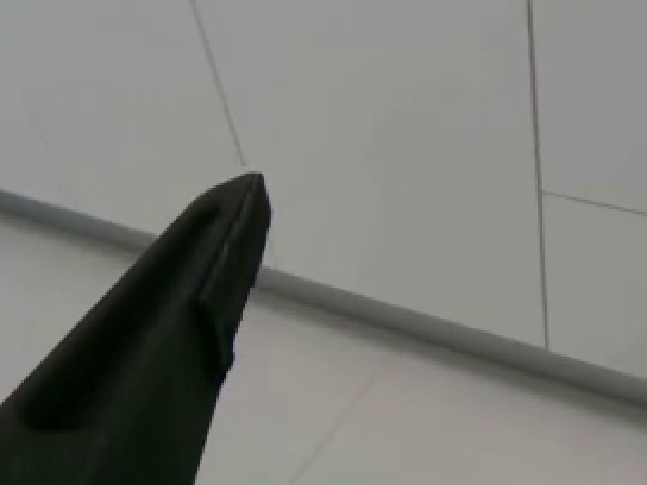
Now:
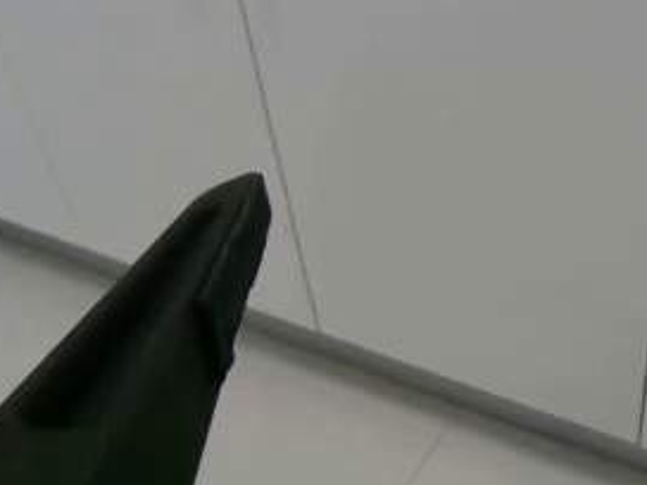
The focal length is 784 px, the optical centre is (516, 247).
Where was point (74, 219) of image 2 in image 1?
[64, 186]
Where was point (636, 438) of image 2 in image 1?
[544, 344]
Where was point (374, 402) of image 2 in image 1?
[329, 334]
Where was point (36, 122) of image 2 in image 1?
[26, 97]
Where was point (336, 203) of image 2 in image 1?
[278, 148]
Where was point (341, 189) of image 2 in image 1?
[280, 135]
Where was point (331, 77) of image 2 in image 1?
[262, 35]
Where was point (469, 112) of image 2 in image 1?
[374, 57]
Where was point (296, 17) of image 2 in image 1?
out of view
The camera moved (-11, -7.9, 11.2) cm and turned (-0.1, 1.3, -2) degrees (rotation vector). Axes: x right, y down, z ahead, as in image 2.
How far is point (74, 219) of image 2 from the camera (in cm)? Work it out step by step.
In image 1: (64, 186)
Lens distortion: small
With the camera's turn undone = (64, 186) rotated by (0.1, -1.3, 2) degrees = (42, 168)
Disparity in y = 168 − 219 = -51 px
Pixels from centre = 168 − 247 = -79 px
Depth = (focal length × move down − pixels from centre × move ahead) / disparity = (784 × (-7.9) − (-79) × 11.2) / (-51) = (-6193.6 − (-884.8)) / (-51) = -5308.8 / (-51) = 104.1 cm
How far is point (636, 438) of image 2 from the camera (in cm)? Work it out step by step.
In image 1: (544, 344)
Lens distortion: small
With the camera's turn undone = (544, 344) rotated by (0.1, -1.3, 2) degrees = (523, 343)
Disparity in x = 523 − 636 = -113 px
Pixels from centre = 523 − 516 = 7 px
Depth = (focal length × move right − pixels from centre × move ahead) / disparity = (784 × (-11) − 7 × 11.2) / (-113) = (-8624 − 78.4) / (-113) = -8702.4 / (-113) = 77.0 cm
